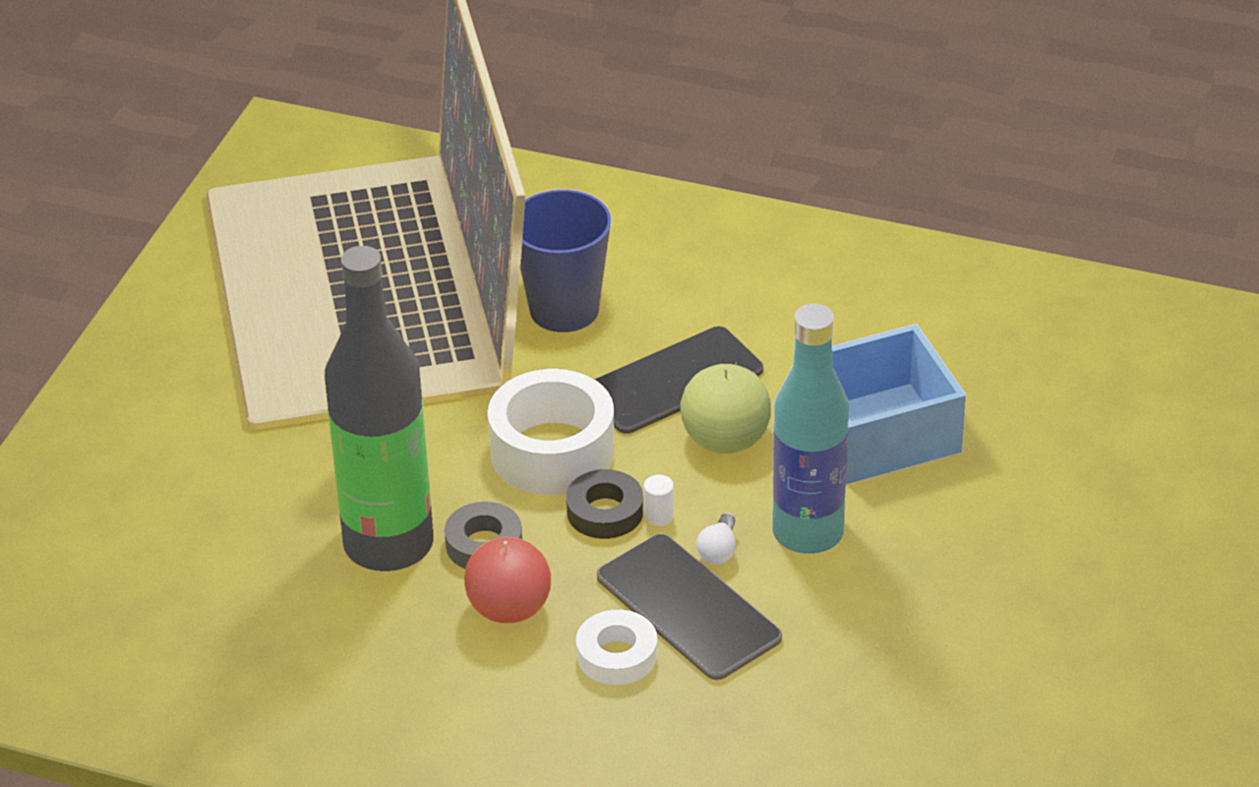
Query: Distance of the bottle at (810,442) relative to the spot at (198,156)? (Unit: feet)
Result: 6.5 feet.
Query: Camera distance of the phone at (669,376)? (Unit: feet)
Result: 8.9 feet.
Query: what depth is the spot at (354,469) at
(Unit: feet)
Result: 8.1 feet.
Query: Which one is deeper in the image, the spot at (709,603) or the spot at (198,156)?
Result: The spot at (198,156).
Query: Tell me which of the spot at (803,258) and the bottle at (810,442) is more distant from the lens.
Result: The spot at (803,258).
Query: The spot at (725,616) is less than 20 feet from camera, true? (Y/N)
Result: Y.
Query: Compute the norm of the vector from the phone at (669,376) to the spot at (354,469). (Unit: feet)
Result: 1.2 feet.
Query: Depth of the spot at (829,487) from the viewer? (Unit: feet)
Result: 8.2 feet.
